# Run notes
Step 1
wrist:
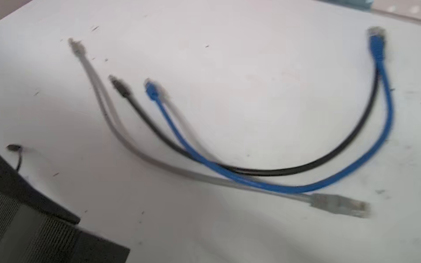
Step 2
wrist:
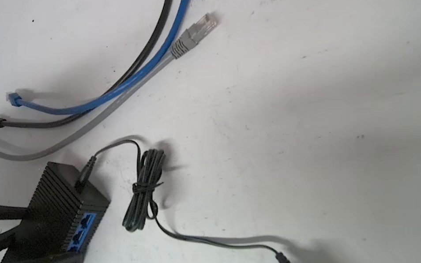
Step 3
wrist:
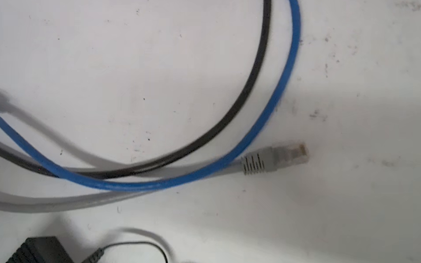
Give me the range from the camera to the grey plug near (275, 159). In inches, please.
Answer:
I'd say 7.8 inches.
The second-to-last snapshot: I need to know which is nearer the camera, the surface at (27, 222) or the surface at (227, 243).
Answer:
The closer one is the surface at (227, 243).
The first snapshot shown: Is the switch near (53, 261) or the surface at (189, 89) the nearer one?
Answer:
The switch near (53, 261) is in front.
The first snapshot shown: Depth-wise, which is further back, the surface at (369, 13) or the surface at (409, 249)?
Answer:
The farther one is the surface at (369, 13).
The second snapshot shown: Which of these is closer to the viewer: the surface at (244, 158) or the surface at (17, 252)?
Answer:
The surface at (244, 158) sits closer.
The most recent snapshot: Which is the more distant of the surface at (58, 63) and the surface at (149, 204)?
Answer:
The surface at (58, 63), by depth.
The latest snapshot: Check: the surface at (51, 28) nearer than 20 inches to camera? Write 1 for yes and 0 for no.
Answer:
1
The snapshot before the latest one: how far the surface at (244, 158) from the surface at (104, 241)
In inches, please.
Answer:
It comes to 5.6 inches.
